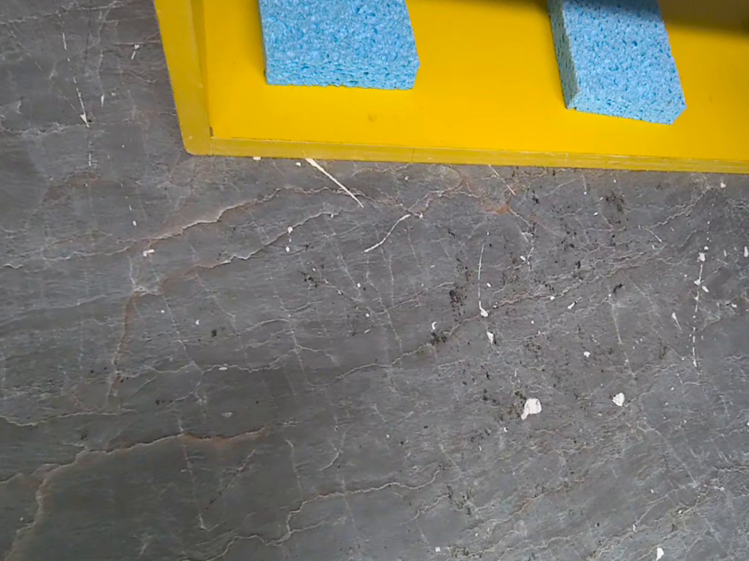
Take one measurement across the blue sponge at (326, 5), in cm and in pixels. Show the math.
Actual size ~ 7.3 cm
Edges: (259, 5), (405, 5)
Size in the image = 405 - 259 = 146 px
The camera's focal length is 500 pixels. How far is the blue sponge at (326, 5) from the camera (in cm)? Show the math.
Depth = focal length * actual size / size in the image = 500 * 7.3 / 146 = 25.0 cm
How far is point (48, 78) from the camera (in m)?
0.230
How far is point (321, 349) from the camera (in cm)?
22.9
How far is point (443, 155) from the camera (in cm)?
26.9
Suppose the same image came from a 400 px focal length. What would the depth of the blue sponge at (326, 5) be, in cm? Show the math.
Depth = focal length * actual size / size in the image = 400 * 7.3 / 146 = 20.0 cm
